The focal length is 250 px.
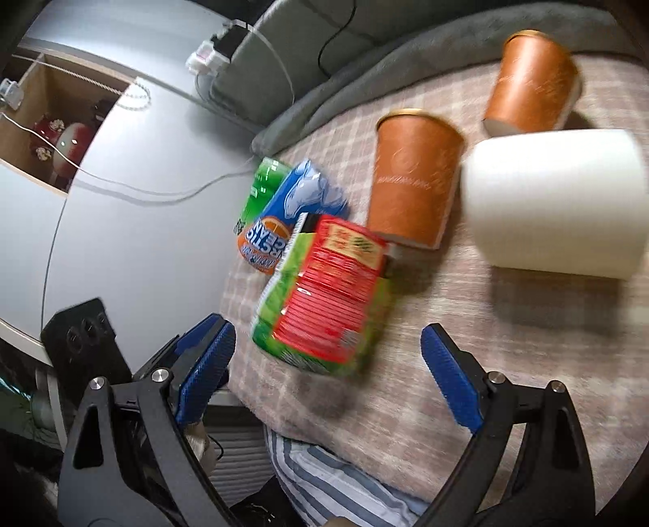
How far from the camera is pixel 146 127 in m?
0.37

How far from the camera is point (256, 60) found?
0.993ft

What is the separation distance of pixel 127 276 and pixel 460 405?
529mm

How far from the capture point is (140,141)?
1.211ft

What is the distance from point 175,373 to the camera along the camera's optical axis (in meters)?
0.07

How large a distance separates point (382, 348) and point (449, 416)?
73mm

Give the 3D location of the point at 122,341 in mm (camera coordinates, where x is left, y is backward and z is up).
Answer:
(410, -356, -169)

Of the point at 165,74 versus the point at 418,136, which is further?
the point at 165,74

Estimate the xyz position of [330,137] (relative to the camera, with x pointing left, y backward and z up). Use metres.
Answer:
(-0.006, -0.337, 0.174)

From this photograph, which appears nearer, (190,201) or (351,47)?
(351,47)

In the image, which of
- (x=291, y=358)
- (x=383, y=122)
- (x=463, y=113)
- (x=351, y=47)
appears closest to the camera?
(x=291, y=358)

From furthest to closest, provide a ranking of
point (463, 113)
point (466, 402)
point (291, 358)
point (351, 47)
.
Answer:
point (351, 47) → point (463, 113) → point (291, 358) → point (466, 402)

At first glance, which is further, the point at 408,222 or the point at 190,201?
the point at 190,201

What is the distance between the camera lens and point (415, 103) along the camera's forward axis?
233 millimetres

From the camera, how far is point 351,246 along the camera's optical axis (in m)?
0.15

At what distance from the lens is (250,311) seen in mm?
334

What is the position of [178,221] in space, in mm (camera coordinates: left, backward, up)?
(302, -443, 73)

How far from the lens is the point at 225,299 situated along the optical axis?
423 mm

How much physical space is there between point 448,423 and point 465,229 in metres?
0.13

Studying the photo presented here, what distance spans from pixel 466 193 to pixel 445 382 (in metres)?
0.09

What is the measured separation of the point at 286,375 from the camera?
24.1 centimetres

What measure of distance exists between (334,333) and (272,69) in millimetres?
405

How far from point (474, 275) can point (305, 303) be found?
109mm
